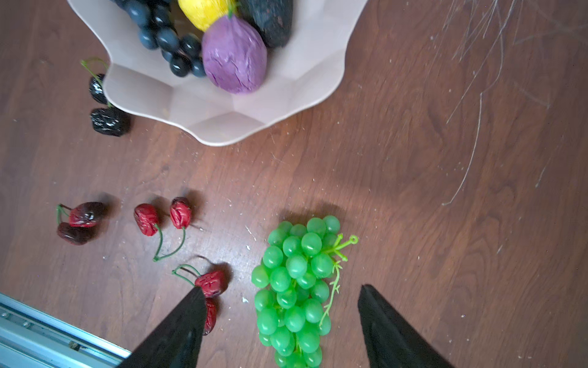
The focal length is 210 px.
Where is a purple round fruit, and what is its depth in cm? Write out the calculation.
Position in the image: (233, 47)
Edges: (202, 54), (266, 54)
Apparent size = 266 - 202 = 64 px
True size ~ 5.7 cm
Depth = focal length * true size / apparent size = 210 * 5.7 / 64 = 18.7 cm
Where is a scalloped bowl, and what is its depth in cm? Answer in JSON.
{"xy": [221, 116], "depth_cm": 19.6}
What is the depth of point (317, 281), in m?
0.199
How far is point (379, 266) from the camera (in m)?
0.225
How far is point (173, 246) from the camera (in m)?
0.240
